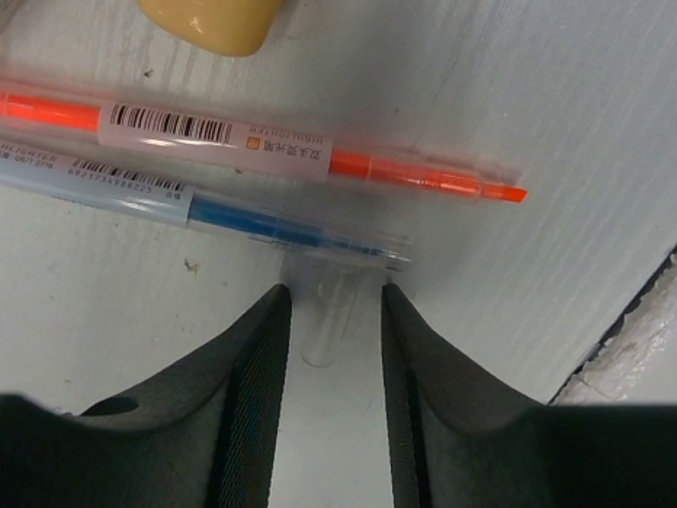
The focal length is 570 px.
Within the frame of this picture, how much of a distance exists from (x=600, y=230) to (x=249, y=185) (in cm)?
8.6

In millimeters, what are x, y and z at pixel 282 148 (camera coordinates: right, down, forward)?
(-12, -22, 119)

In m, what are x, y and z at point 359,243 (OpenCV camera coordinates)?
(0.005, -0.003, 0.138)

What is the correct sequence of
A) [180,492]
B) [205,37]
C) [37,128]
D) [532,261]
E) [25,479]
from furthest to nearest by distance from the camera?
[532,261], [37,128], [205,37], [180,492], [25,479]

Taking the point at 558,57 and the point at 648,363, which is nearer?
the point at 558,57

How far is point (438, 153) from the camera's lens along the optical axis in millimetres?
125

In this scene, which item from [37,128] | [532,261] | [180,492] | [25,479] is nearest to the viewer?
[25,479]

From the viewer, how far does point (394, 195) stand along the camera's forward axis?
132 millimetres

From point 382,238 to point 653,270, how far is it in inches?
2.78

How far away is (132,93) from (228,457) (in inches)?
3.02

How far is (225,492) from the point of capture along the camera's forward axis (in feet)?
0.285

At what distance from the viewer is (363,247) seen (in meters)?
0.138

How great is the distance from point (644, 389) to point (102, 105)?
16.2 cm

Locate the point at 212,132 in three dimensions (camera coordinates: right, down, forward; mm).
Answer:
(-26, -25, 118)

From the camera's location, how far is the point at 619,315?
152 mm

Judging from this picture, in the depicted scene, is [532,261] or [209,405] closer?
[209,405]

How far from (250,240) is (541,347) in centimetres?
8.7

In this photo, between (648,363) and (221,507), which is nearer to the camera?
(221,507)

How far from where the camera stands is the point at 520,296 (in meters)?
0.149

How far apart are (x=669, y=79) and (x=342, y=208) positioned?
7.6 cm

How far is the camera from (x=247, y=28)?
96mm

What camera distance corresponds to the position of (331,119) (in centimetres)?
12.1

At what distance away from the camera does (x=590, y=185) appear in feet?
0.422
